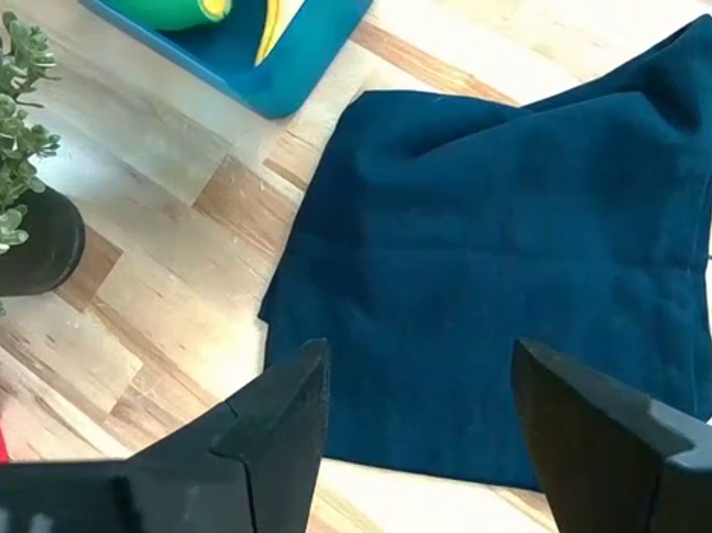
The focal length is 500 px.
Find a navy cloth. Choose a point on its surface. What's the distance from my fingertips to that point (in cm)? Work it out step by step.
Where the fingertips would meet: pixel (428, 359), depth ≈ 10.9 cm
Navy cloth: pixel (507, 260), depth ≈ 25.5 cm
Ahead = object depth − fingertip depth = 25.5 − 10.9 = 14.6 cm
Right of the fingertips ≈ 5.5 cm
Down from the fingertips ≈ -2.6 cm
Straight-line distance = √(ahead² + right² + down²) = √(14.6² + 5.5² + (-2.6)²) = 15.8 cm
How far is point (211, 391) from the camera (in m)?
0.274
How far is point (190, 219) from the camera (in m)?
0.287
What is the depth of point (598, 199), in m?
0.252
